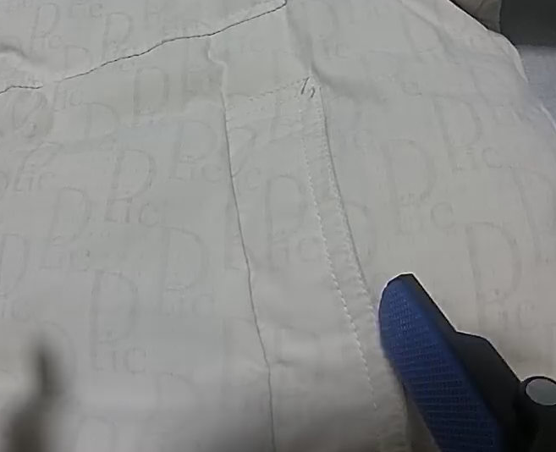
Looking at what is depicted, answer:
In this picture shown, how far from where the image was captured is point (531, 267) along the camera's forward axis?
0.414 ft

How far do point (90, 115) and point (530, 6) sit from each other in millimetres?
200

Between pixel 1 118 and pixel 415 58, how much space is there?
0.533ft

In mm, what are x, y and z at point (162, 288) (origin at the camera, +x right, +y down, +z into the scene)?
(-32, 18, 144)

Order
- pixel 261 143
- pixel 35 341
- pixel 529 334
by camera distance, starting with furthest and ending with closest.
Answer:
pixel 261 143 → pixel 35 341 → pixel 529 334

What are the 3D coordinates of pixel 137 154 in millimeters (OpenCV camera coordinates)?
(-47, -24, 168)

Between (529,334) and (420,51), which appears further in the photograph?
(420,51)

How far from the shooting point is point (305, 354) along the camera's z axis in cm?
13.0

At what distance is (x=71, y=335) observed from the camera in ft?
0.457

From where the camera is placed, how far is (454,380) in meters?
0.088

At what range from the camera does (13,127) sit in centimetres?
18.5

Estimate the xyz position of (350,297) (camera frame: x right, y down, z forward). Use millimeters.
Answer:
(19, 19, 134)

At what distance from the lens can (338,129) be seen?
0.160 meters

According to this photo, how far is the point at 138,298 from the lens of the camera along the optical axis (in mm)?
143

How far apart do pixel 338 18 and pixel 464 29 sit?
4.8cm

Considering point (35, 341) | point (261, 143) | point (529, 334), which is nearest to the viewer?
point (529, 334)

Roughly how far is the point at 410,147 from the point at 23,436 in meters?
0.139

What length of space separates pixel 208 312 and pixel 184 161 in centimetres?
5.3

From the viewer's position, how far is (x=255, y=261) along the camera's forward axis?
0.477ft

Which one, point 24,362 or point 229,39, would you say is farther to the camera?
point 229,39

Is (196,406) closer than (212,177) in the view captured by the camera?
Yes

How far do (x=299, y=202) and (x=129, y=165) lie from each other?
5.8cm

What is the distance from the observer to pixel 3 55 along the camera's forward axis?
0.203 m
